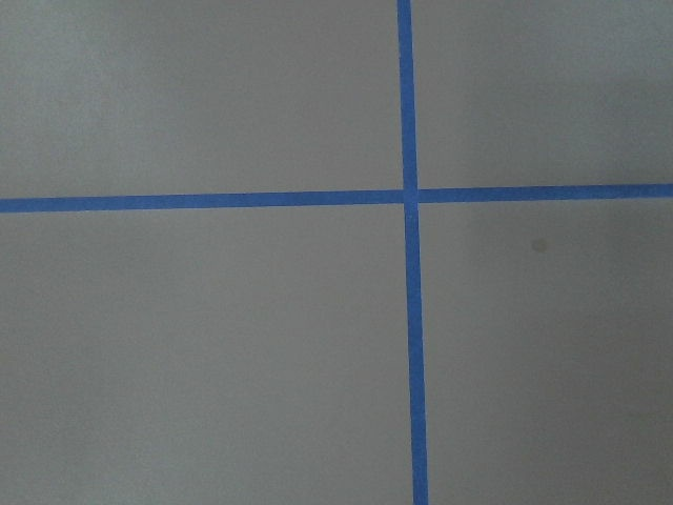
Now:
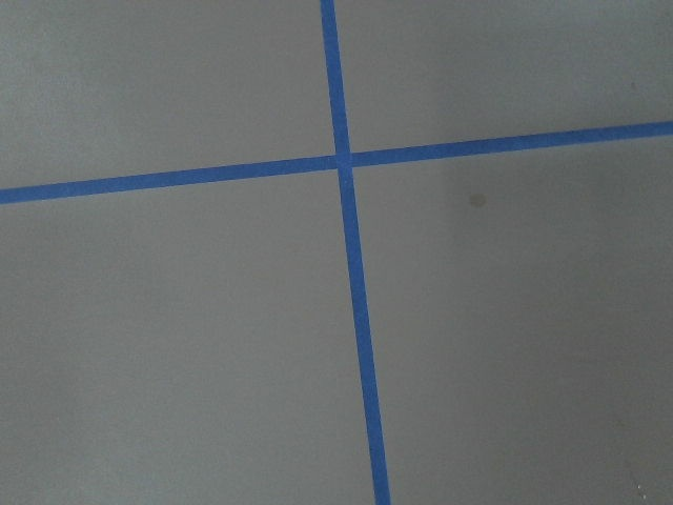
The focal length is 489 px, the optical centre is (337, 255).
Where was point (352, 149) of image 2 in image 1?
[420, 186]
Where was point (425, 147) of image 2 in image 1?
[491, 190]
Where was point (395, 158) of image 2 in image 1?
[461, 197]
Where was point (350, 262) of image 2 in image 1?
[409, 296]
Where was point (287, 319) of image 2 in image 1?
[342, 346]
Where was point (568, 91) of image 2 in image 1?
[637, 145]
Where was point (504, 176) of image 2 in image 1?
[568, 224]
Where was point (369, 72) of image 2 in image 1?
[442, 112]
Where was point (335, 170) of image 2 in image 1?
[402, 205]
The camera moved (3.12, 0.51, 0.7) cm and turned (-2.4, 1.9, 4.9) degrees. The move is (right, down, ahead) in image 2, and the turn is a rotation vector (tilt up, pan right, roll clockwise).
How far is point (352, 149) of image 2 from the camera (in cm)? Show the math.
In image 1: (420, 186)
Lens distortion: small
With the camera's turn undone = (420, 186) rotated by (2.4, -1.9, -4.9) degrees = (397, 159)
Shift in x = 397 − 352 = 45 px
Pixels from centre = 397 − 337 = 60 px
Depth = (focal length × move right − pixels from centre × move ahead) / shift = (489 × 3.12 − 60 × 0.7) / 45 = (1525.68 − 42) / 45 = 1483.68 / 45 = 33.0 cm
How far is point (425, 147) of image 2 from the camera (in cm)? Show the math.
In image 1: (491, 190)
Lens distortion: small
With the camera's turn undone = (491, 190) rotated by (2.4, -1.9, -4.9) degrees = (467, 158)
Shift in x = 467 − 425 = 42 px
Pixels from centre = 467 − 337 = 130 px
Depth = (focal length × move right − pixels from centre × move ahead) / shift = (489 × 3.12 − 130 × 0.7) / 42 = (1525.68 − 91) / 42 = 1434.68 / 42 = 34.2 cm
